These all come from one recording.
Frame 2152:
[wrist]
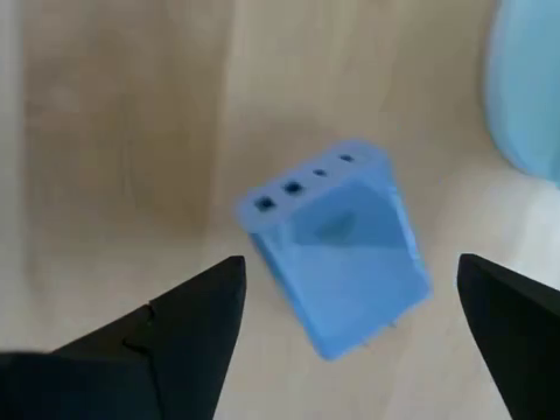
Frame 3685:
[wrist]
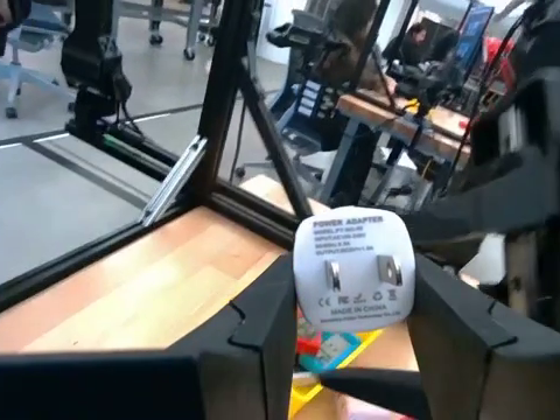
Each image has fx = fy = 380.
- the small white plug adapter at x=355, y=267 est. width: 3.0 cm.
